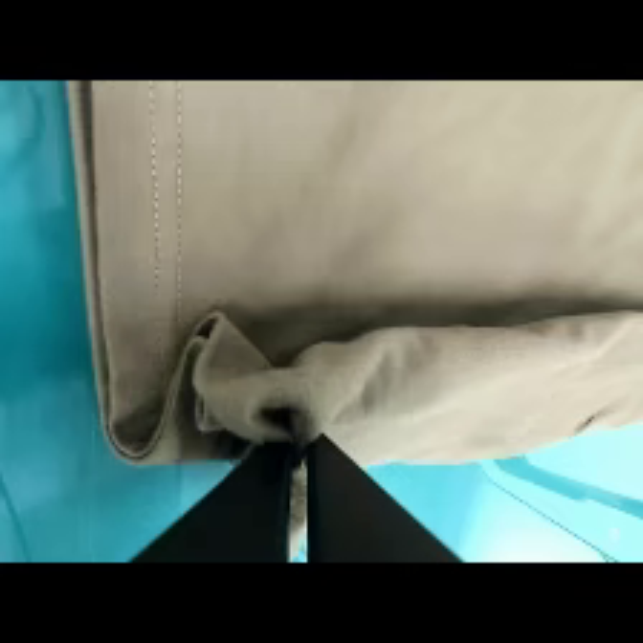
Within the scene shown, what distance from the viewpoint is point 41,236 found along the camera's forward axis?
169mm

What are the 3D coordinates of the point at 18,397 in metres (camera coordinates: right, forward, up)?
(-0.074, 0.182, -0.017)

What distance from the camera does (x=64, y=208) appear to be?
16.9 centimetres

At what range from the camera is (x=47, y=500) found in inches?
7.78

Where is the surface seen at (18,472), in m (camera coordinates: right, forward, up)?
(-0.078, 0.190, -0.039)

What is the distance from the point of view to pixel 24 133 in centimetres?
15.9

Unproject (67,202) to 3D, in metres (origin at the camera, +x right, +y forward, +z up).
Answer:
(-0.057, 0.169, 0.032)

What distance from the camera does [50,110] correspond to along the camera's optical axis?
0.160 meters

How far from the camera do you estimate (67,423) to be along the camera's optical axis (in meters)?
0.191

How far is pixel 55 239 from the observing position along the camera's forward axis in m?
0.171

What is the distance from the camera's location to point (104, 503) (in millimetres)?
206

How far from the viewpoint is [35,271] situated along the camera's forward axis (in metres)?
0.172

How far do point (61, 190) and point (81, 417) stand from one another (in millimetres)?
63
